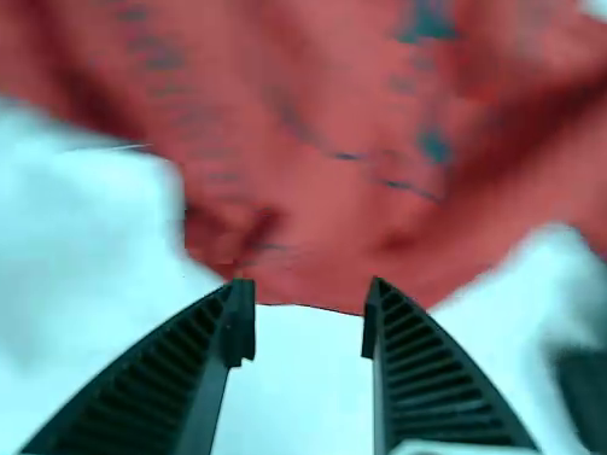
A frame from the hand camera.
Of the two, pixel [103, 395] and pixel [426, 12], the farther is pixel [426, 12].
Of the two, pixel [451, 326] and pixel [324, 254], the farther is pixel [451, 326].
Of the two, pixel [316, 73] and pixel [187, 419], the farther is pixel [316, 73].
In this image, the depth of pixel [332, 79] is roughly 0.190 metres.
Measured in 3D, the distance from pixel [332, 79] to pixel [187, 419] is 0.134 metres.
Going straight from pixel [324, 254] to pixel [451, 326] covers 0.082 metres.
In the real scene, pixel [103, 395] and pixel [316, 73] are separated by 0.133 metres, point to point.
